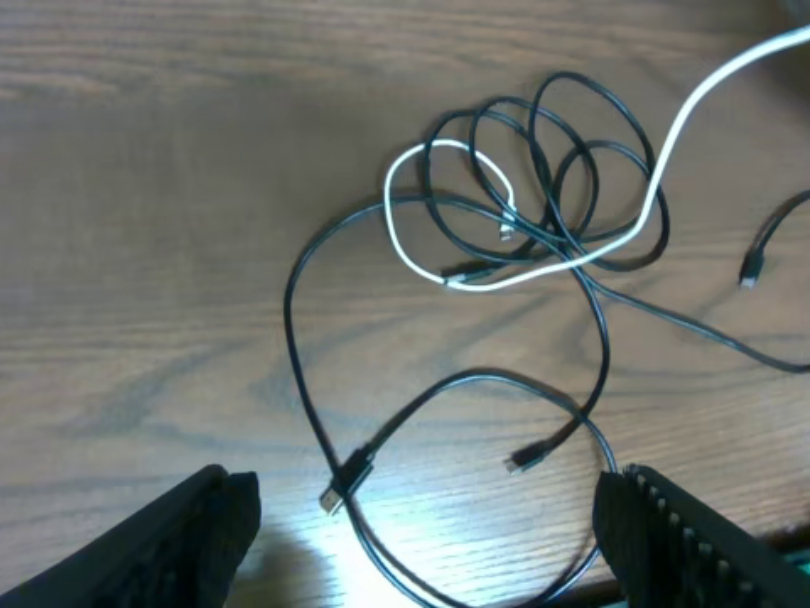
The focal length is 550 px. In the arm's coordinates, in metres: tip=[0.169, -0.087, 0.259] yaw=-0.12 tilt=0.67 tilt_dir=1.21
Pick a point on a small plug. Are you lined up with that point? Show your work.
Small plug: at (355, 470)
Spot straight below the gripper: (347, 435)
Offset right in the picture ≈ 0.006 m
Offset up in the picture ≈ -0.021 m
Picture right, in the arm's axes = (cos(yaw), sin(yaw)) = (cos(-0.12), sin(-0.12)) = (0.993, -0.120)
Picture up, in the arm's axes = (-sin(yaw), cos(yaw)) = (0.120, 0.993)
Move = offset right × picture right + offset up × picture up = 0.006 × (0.993, -0.120) + (-0.021) × (0.120, 0.993) = (0.003, -0.022) m
Target = tip + move = (0.169, -0.087) + (0.003, -0.022) = (0.172, -0.109) m
Distance to move = √(0.003² + (-0.022)²) = 0.022 m
Lined up (within 0.02 m)? 0.022 ≥ 0.02, so no
